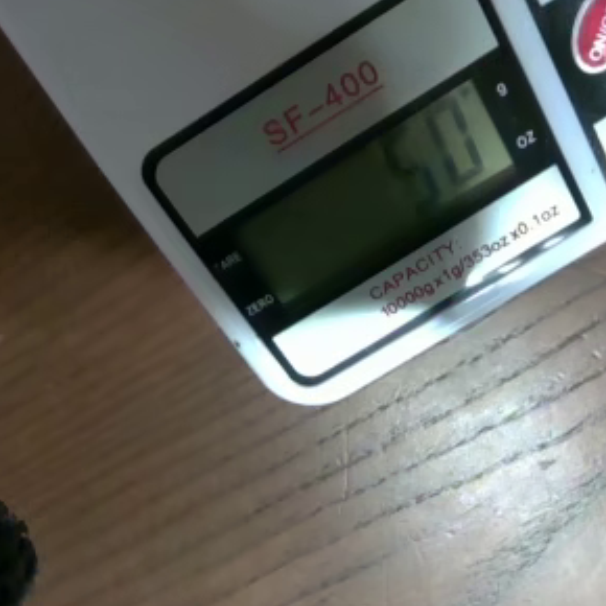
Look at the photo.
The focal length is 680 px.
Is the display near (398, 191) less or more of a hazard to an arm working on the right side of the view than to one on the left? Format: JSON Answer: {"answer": "more"}
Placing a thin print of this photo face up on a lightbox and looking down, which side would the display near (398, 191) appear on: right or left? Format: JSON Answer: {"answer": "right"}
